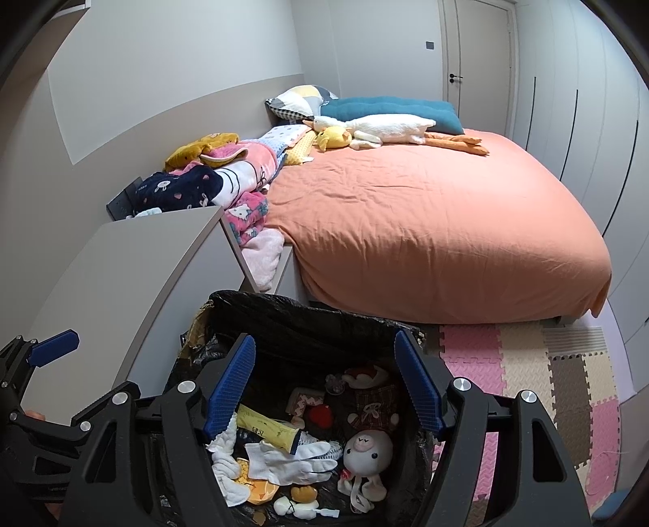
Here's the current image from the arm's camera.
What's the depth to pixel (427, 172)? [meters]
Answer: 1.006 meters
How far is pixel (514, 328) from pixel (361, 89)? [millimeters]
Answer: 2632 millimeters
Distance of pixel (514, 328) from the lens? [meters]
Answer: 0.881 meters
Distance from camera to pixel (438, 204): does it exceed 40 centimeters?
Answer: yes
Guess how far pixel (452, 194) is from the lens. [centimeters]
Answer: 87.2 centimeters
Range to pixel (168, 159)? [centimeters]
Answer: 71.0 centimeters
